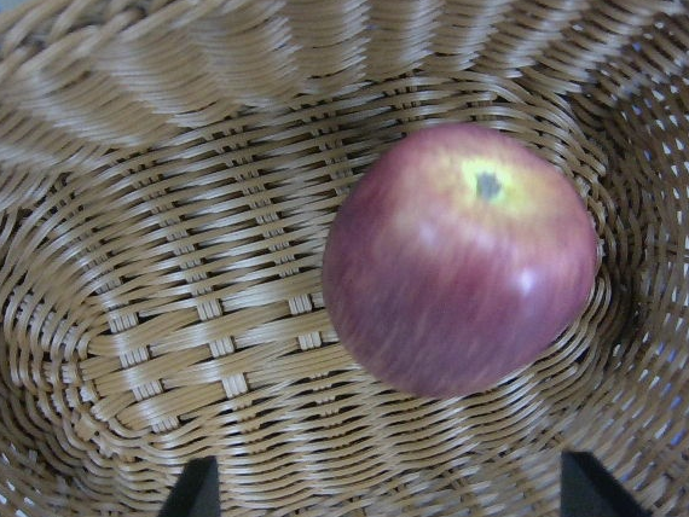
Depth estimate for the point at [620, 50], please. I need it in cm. Looks like 19.4 centimetres.
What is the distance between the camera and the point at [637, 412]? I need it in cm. 24.1 centimetres or so.
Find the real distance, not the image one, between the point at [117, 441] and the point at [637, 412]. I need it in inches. About 8.7 inches apart.
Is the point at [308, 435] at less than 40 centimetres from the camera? Yes.
